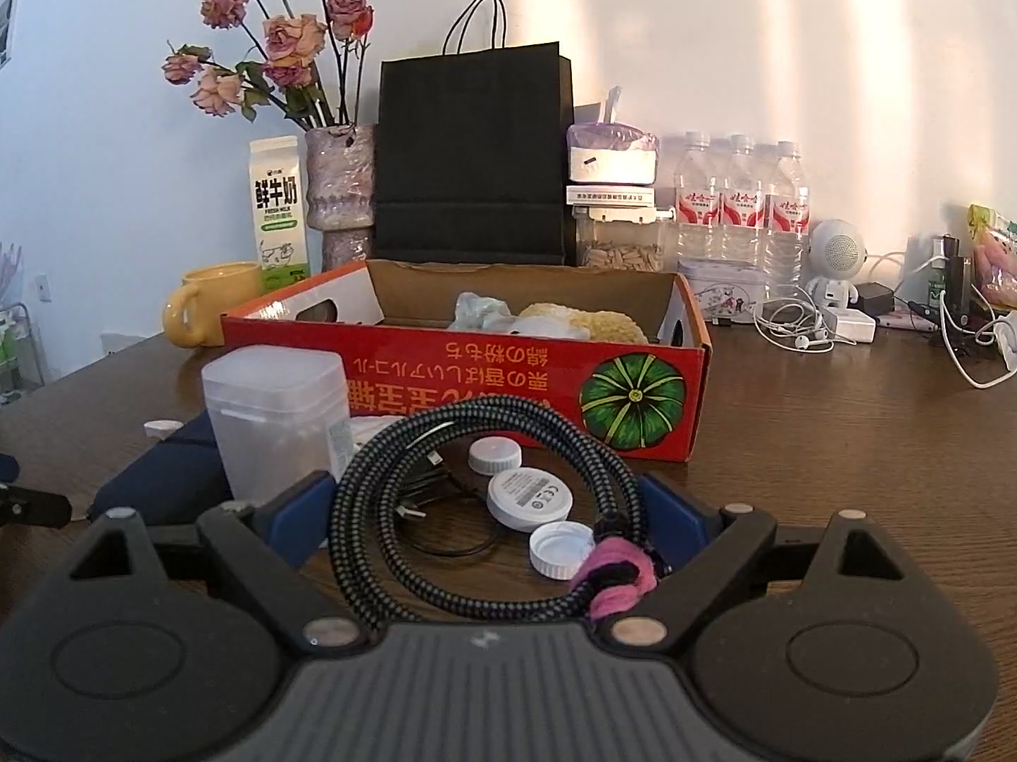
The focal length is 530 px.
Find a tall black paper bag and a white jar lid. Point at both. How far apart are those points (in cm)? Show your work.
Tall black paper bag: pixel (471, 131), depth ≈ 61.9 cm
White jar lid: pixel (494, 452), depth ≈ 29.5 cm
Difference across the image ≈ 33.9 cm
Depth difference = 61.9 - 29.5 = 32.4 cm
Distance = √(difference across the image² + depth difference²) = √(33.9² + 32.4²) = 46.9 cm
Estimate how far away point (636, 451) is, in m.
0.298
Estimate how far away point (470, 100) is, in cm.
60.9
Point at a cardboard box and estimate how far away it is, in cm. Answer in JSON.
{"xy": [373, 338], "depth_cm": 31.8}
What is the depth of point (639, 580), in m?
0.106
